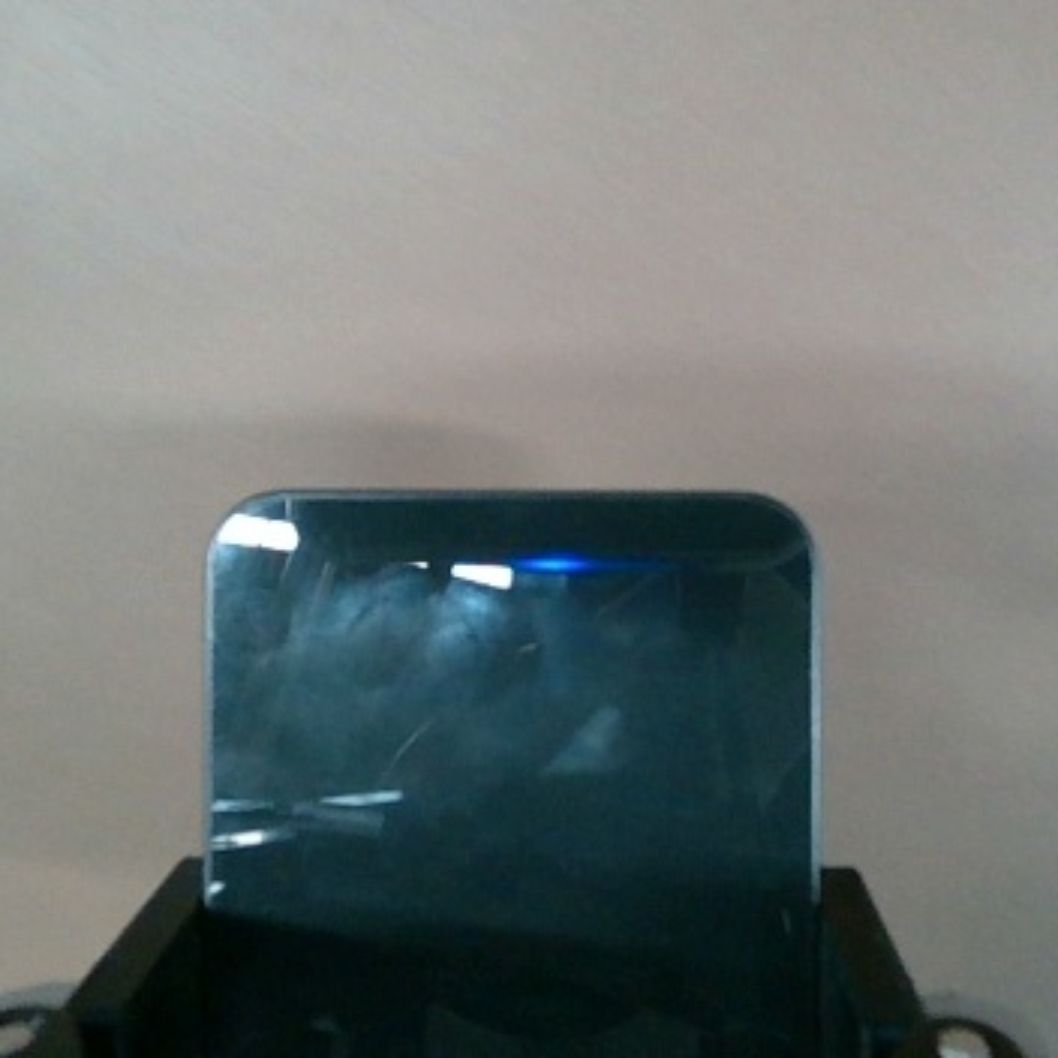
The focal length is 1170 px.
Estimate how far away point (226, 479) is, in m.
0.213
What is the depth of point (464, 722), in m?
0.139
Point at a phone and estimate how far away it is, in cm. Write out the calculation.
Position in the image: (515, 843)
Opposite edges: (208, 840), (816, 840)
Span in pixels = 816 - 208 = 608 px
Physical span ~ 7.2 cm
Distance = focal length * physical span / span in pixels = 1170 * 7.2 / 608 = 13.9 cm
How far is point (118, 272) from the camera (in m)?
0.206
